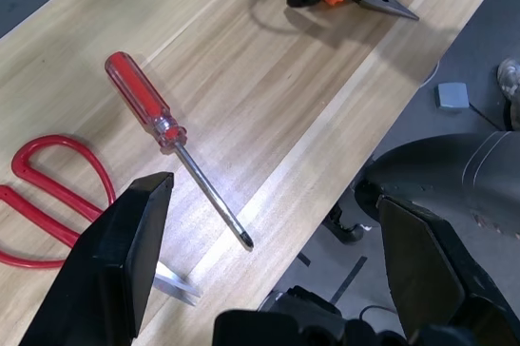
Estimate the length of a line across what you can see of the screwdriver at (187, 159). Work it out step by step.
Physical size ~ 17.7 cm
Endpoints: (111, 56), (252, 247)
Size in the image = sqrt((252 - 111)**2 + (247 - 56)**2) = 237 px
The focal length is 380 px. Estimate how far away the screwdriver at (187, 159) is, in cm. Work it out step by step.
Distance = focal length * physical size / size in the image = 380 * 17.7 / 237 = 28.4 cm
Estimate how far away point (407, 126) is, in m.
0.914
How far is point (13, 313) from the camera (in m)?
0.252
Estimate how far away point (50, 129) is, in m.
0.291
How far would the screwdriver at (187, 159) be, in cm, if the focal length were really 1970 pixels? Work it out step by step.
Distance = focal length * physical size / size in the image = 1970 * 17.7 / 237 = 147.1 cm
